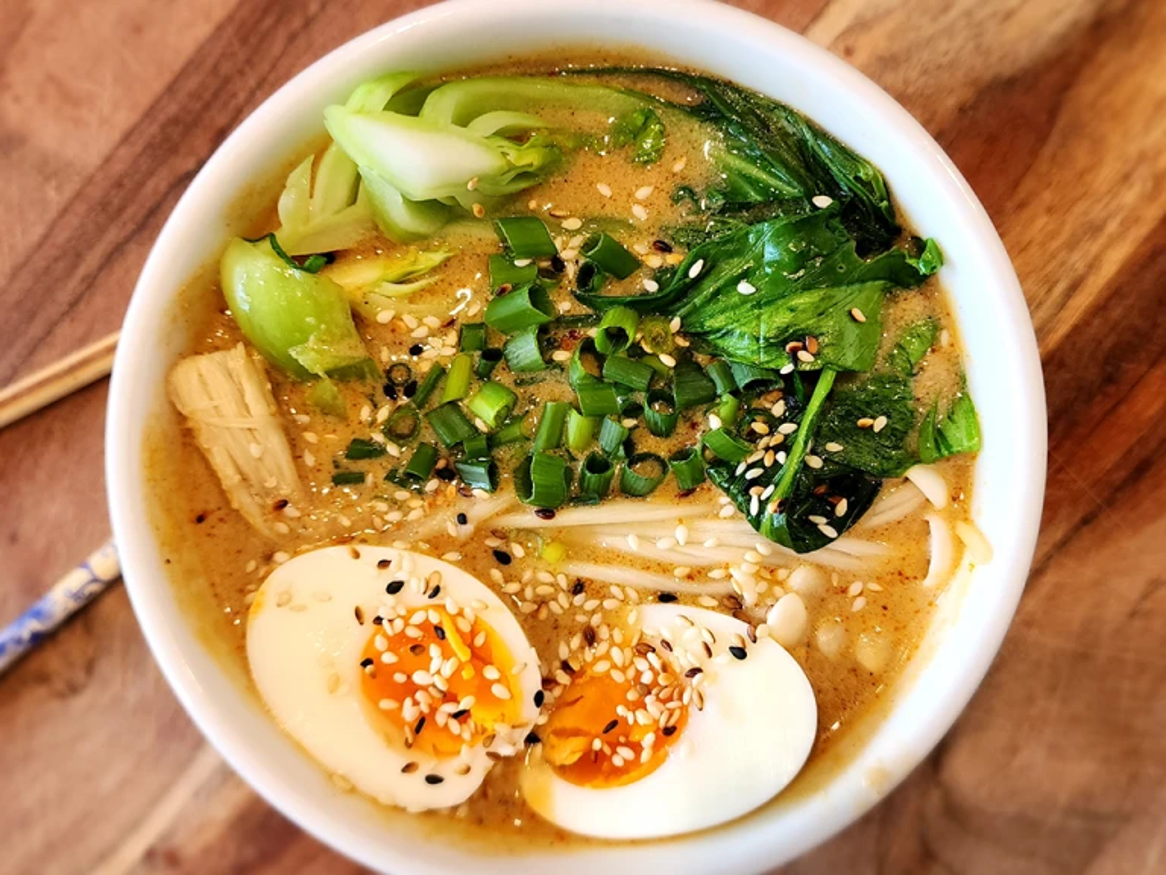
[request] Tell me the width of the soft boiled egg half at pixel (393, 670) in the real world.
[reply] roughly 0.042 m
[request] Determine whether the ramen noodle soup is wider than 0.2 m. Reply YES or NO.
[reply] NO
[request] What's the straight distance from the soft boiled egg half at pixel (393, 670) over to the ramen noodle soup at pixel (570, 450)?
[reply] roughly 0.050 m
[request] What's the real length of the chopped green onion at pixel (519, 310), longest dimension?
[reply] roughly 0.012 m
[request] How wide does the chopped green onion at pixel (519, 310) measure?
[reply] roughly 0.007 m
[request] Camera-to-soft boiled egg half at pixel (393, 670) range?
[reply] roughly 0.232 m
